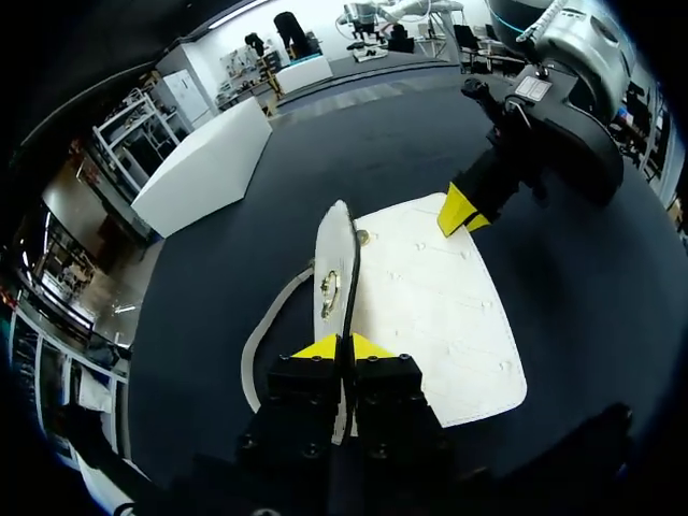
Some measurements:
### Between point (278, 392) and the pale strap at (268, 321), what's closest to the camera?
The nearer one is point (278, 392).

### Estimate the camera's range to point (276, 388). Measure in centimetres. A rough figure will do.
It's about 8 centimetres away.

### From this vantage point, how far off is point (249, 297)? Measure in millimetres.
283 millimetres.

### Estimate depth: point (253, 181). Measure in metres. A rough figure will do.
About 0.48 metres from the camera.

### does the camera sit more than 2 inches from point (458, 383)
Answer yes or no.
Yes

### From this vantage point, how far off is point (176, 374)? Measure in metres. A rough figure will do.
0.24 metres or so.

